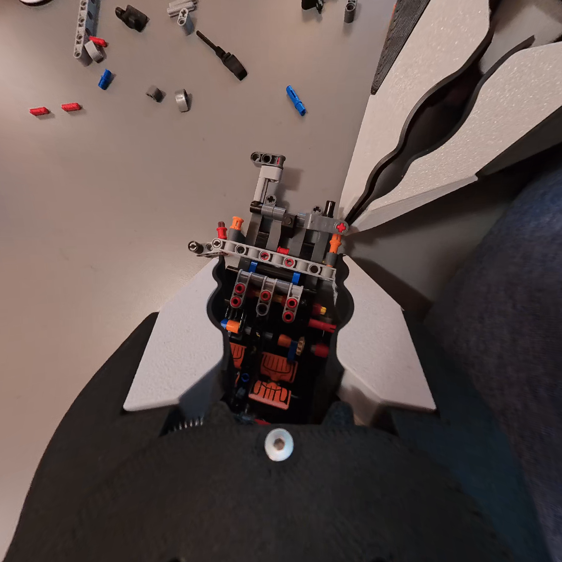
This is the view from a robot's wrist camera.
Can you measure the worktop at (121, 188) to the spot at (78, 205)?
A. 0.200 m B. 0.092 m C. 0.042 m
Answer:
C.
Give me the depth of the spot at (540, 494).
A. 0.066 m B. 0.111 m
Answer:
A.
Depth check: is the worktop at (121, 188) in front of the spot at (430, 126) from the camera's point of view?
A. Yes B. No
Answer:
B.
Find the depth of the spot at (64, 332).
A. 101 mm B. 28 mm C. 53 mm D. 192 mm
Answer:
D.
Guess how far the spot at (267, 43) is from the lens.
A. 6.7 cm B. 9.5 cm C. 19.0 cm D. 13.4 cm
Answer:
C.
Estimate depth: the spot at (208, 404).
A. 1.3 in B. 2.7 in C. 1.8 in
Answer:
B.
